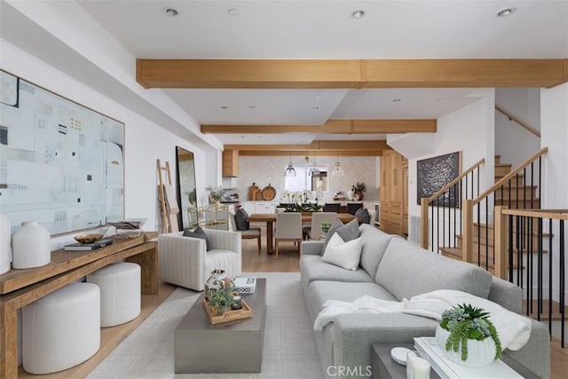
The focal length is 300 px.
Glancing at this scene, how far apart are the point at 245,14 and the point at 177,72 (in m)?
1.12

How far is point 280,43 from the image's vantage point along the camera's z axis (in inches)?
110

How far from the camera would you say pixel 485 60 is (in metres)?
3.16

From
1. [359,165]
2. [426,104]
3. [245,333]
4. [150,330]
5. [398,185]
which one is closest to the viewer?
[245,333]

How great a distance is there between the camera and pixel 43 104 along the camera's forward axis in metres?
2.32

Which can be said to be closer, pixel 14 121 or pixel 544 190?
pixel 14 121

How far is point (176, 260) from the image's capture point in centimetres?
374

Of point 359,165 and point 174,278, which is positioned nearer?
point 174,278

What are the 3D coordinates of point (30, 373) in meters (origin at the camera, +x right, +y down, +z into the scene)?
(-1.68, 1.22, 2.01)

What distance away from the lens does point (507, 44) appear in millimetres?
2861

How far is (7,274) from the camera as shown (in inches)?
69.3

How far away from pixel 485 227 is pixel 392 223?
469cm

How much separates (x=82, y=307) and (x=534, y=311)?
4.28m

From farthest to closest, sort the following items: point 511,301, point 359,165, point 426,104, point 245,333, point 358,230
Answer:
point 359,165, point 426,104, point 358,230, point 245,333, point 511,301

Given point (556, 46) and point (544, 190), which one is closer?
point (556, 46)

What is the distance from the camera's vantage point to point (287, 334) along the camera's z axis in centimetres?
261

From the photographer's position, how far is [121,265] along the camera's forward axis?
9.57ft

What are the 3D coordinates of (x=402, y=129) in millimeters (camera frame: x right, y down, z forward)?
(2314, -1179, 5910)

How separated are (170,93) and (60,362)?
3.12 m

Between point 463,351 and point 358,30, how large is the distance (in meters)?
2.40

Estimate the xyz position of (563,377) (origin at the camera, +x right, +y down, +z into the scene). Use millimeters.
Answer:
(1886, 1272, 2045)

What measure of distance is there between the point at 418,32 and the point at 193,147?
5354 millimetres

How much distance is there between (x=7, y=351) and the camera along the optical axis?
1.60m
